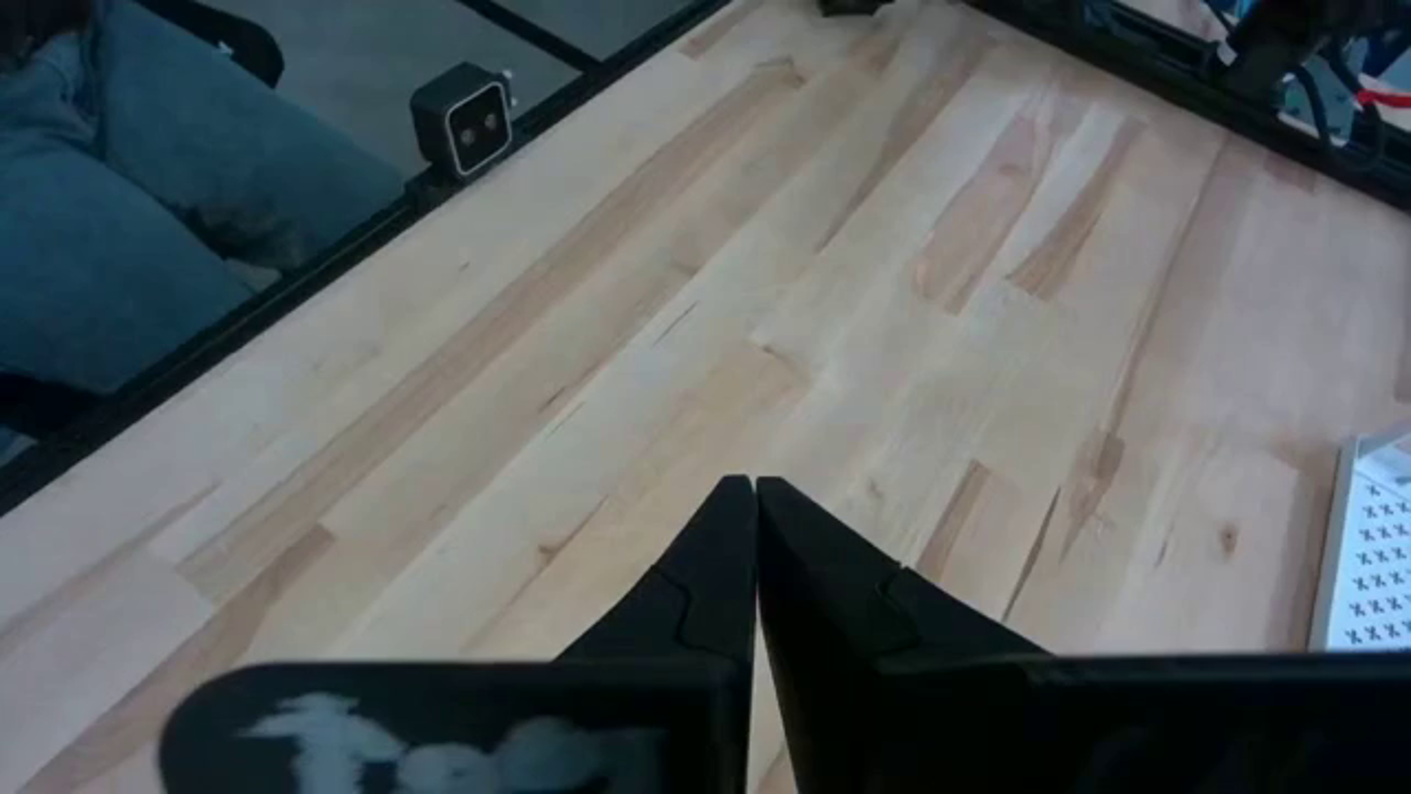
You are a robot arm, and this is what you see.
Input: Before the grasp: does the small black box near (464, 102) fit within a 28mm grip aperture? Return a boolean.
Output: False
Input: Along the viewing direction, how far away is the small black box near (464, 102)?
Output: It's about 378mm away.
